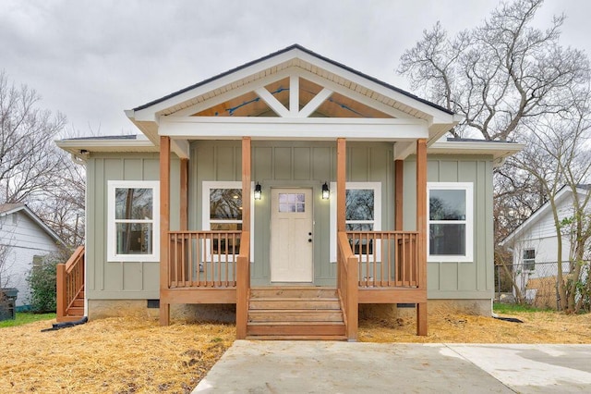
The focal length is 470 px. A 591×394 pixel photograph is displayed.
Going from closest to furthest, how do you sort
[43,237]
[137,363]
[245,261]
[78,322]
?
[137,363], [245,261], [78,322], [43,237]

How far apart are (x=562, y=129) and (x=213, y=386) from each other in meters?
13.2

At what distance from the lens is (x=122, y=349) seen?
4.92m

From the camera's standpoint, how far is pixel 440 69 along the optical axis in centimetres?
1989

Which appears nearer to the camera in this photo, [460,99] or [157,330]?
[157,330]

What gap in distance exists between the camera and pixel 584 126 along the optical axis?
12898mm

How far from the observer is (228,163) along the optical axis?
8078 mm

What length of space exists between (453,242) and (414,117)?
278 cm

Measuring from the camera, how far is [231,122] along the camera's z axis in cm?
659

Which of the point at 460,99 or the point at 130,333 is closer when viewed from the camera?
the point at 130,333

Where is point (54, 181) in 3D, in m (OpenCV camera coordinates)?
(-10.27, -0.65, 19.91)

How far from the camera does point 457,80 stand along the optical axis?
19.8 m

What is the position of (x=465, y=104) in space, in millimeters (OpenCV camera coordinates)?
(7175, -3909, 19641)

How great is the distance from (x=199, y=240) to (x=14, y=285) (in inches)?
482

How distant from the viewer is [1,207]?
1480 cm

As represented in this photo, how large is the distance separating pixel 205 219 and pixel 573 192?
27.9ft

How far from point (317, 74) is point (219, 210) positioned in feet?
9.55

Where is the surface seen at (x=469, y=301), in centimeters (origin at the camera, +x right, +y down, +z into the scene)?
(306, 184, 820)

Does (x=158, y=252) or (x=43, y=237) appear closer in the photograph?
(x=158, y=252)

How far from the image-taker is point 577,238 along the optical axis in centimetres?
1027

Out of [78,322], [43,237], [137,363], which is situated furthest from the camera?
[43,237]

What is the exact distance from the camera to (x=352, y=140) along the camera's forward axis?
6727 millimetres

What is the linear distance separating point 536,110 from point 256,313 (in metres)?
16.2
